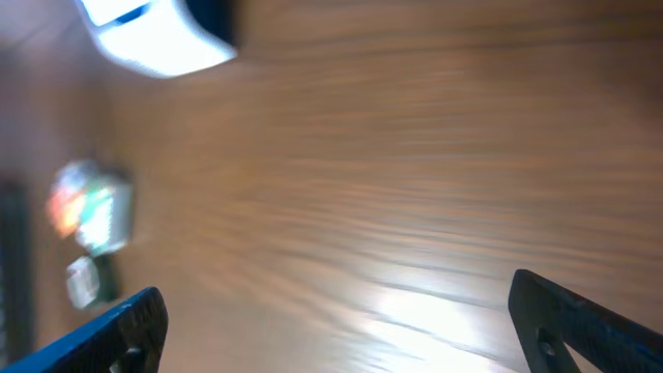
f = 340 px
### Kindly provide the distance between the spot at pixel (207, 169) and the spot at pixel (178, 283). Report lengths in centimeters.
I'd say 13.2 centimeters.

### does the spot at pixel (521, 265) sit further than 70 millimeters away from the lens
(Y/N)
Y

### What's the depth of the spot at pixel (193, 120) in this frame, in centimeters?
About 31.5 centimeters.

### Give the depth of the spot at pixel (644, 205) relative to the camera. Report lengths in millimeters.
I'd estimate 155 millimeters.

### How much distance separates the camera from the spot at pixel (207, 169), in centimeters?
That's 31.0 centimeters.

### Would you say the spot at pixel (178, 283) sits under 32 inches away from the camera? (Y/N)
Y

